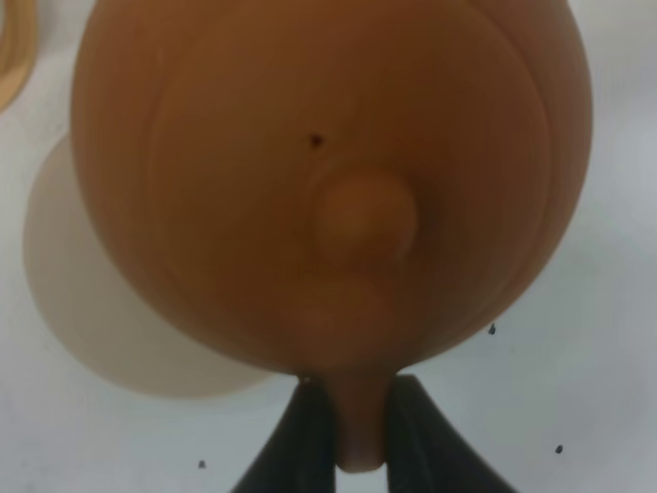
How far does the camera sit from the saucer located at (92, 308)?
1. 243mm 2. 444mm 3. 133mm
1
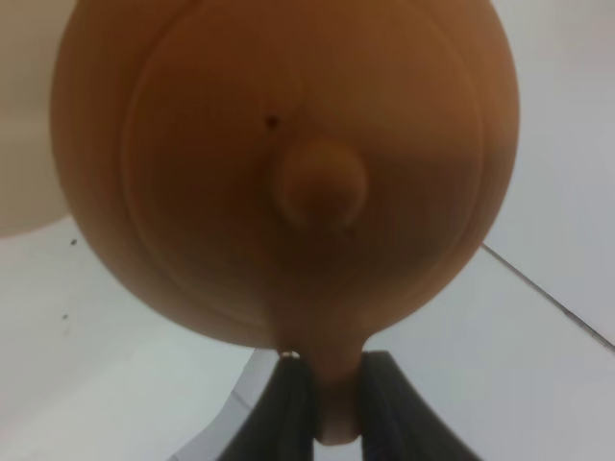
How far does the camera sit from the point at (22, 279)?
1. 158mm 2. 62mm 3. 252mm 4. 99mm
3
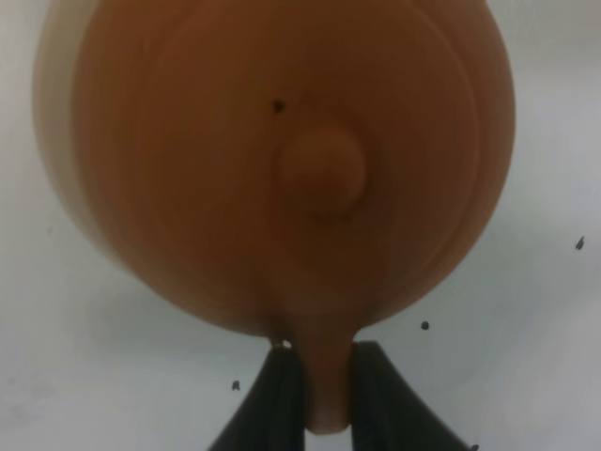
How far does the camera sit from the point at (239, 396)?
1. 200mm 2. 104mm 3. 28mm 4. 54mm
1
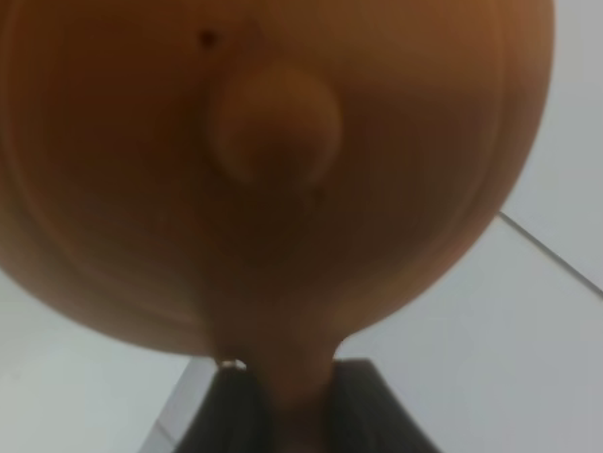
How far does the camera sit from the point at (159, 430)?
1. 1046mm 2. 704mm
2
